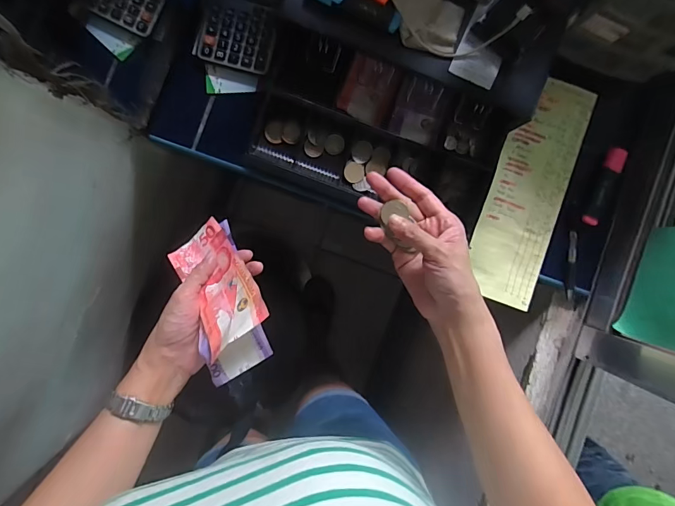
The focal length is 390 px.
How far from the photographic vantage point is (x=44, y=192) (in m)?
0.376

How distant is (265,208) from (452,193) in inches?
33.07

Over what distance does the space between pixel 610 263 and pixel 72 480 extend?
684 millimetres

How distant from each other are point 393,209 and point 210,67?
0.353 m

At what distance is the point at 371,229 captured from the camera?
1.176 feet

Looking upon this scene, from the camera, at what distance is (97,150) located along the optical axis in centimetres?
44.1

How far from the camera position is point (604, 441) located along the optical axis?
188.8cm

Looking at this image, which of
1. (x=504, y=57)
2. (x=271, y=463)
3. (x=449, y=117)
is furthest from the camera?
(x=449, y=117)

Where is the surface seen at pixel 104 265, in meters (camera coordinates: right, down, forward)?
(-0.356, 0.017, 0.576)

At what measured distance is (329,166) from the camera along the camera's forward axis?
0.499 meters

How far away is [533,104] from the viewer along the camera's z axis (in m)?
0.481

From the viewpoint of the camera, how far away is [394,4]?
0.440 metres

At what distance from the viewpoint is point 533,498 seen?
0.319m

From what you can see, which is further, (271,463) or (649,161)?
(649,161)

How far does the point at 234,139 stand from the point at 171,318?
0.289 m

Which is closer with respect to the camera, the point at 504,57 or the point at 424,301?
the point at 424,301

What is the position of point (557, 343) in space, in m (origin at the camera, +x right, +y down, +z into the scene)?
(0.337, 0.137, 0.625)

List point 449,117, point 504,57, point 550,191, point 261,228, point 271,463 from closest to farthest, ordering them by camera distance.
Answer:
1. point 271,463
2. point 504,57
3. point 449,117
4. point 550,191
5. point 261,228

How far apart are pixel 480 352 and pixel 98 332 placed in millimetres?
592

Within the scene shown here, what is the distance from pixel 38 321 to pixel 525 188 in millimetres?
670

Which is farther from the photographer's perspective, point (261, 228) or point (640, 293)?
point (261, 228)

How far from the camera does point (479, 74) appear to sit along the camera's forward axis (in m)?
0.464

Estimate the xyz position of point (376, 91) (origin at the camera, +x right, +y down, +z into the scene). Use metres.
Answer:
(0.052, -0.219, 0.514)
